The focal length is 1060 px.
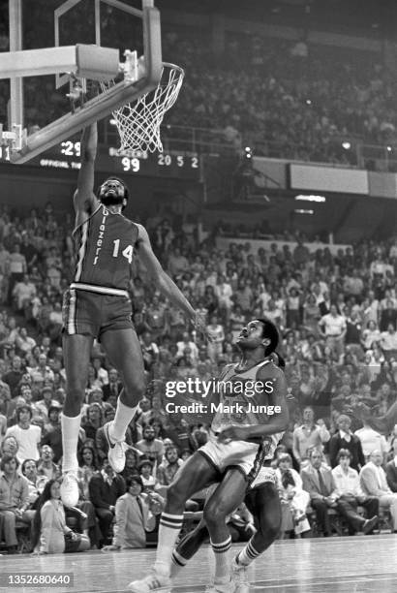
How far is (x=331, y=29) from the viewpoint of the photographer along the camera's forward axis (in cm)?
3494

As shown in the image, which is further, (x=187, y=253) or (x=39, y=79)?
(x=187, y=253)

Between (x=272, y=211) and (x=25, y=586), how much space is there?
22.2 metres

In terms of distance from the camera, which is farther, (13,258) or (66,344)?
(13,258)

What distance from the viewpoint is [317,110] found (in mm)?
31531

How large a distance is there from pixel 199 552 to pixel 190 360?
261 inches

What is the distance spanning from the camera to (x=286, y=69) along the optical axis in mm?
32906

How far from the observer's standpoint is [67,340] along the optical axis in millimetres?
7852

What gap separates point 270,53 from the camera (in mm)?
33344

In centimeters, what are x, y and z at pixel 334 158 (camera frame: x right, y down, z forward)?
(379, -385, 2958)

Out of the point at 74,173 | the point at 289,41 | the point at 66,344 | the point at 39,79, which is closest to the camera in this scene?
the point at 66,344

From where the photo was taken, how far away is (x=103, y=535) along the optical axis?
14.3m

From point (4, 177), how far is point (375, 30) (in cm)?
1476

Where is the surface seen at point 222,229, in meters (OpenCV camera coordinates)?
(0.64, -1.83, 28.78)

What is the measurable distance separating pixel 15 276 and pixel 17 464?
29.6 feet

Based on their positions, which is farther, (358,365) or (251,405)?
(358,365)

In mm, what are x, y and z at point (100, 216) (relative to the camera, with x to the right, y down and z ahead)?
(-740, -601, 7984)

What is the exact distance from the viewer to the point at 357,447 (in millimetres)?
16609

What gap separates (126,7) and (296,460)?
30.9ft

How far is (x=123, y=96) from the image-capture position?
24.6 ft

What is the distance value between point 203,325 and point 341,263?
2022 cm

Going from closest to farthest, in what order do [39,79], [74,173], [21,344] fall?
[39,79] → [21,344] → [74,173]

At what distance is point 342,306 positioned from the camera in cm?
2512
